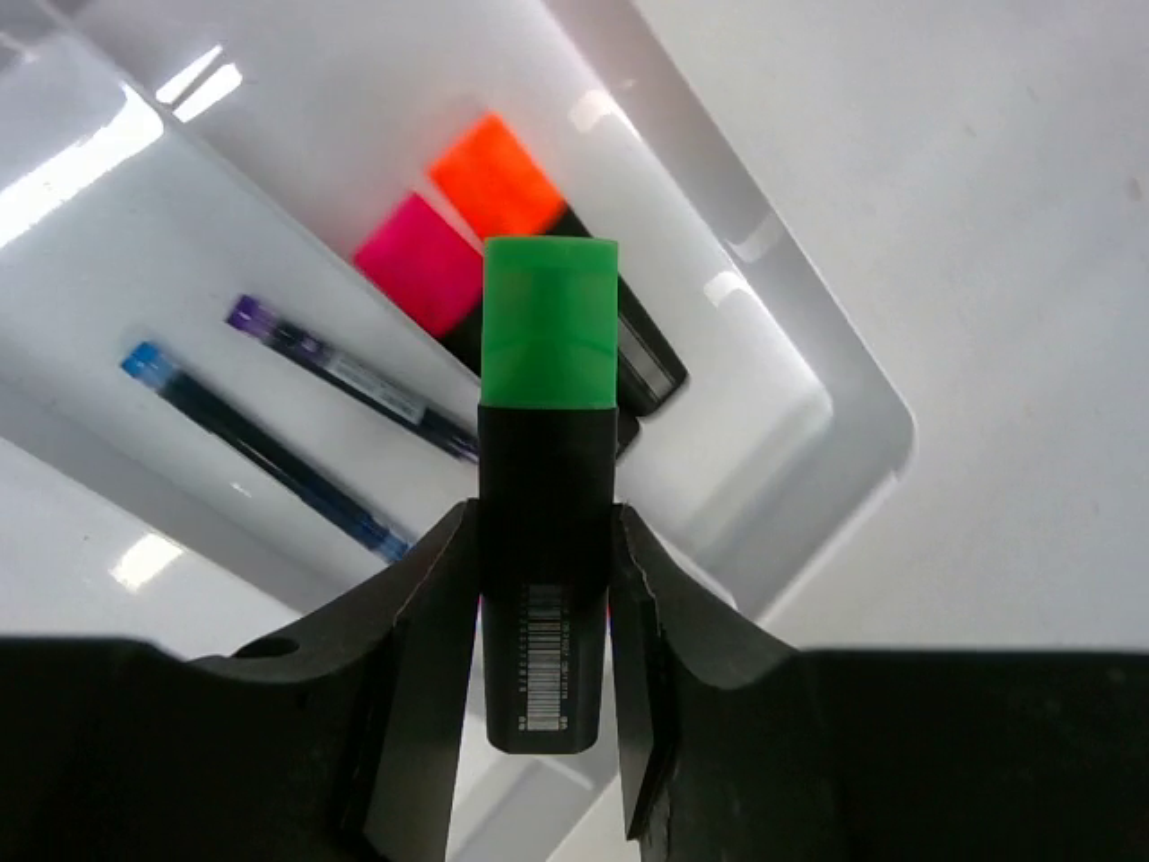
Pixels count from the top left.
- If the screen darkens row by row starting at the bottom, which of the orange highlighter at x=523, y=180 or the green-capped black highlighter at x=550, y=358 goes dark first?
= the green-capped black highlighter
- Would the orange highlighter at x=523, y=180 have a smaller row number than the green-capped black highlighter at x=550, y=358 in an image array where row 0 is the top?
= yes
